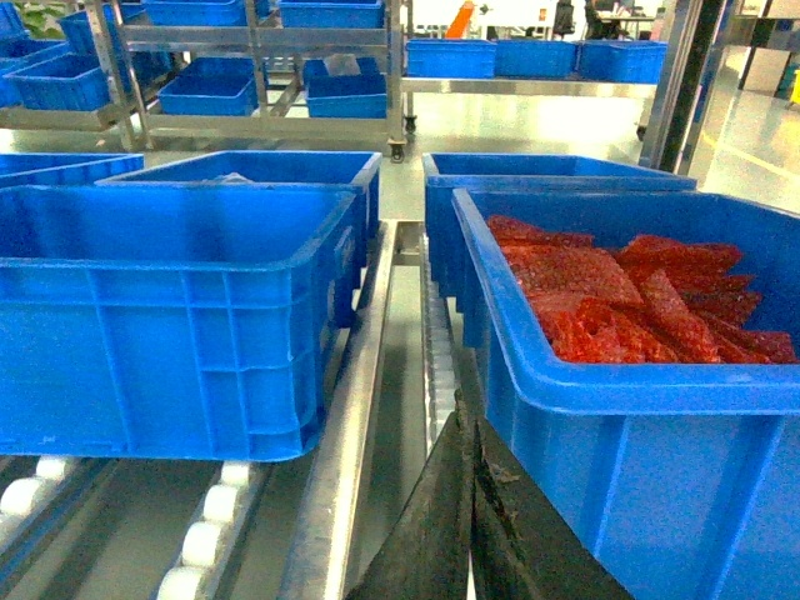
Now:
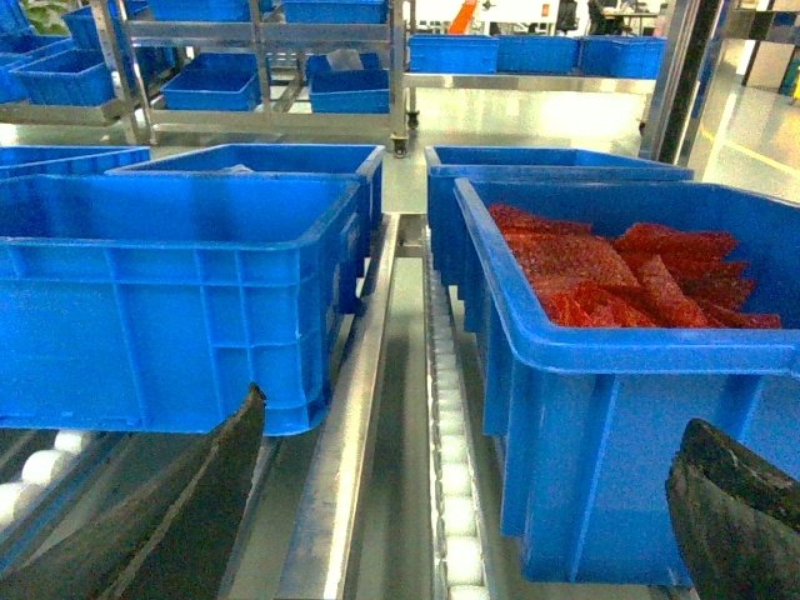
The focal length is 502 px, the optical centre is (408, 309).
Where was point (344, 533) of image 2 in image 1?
[338, 571]
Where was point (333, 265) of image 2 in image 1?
[327, 281]
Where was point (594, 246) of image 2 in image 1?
[596, 260]
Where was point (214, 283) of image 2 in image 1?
[201, 305]
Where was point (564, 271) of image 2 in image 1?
[565, 286]
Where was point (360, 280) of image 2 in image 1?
[356, 292]
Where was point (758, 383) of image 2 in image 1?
[777, 423]
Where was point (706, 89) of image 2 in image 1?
[708, 94]
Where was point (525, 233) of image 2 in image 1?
[525, 245]
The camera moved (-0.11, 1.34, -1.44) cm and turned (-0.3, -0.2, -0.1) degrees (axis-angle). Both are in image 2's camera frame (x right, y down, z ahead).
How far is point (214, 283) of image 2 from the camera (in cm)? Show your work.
Match in image 1: (201, 305)
Lens distortion: small
Corrected for the turn = (201, 305) rotated by (0.3, 0.2, 0.1) degrees = (203, 302)
Shift in y = 302 − 283 = 19 px
Pixels from centre = 302 − 309 = -7 px
Depth = (focal length × move down − pixels from centre × move ahead) / shift = (502 × 1.34 − (-7) × (-1.44)) / 19 = (672.68 − 10.08) / 19 = 662.6 / 19 = 34.9 cm
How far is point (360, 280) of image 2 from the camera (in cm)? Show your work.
Match in image 1: (356, 292)
Lens distortion: small
Corrected for the turn = (356, 292) rotated by (0.3, 0.2, 0.1) degrees = (358, 289)
Shift in y = 289 − 280 = 9 px, too small to triangulate
Depth ≈ 76.0 cm
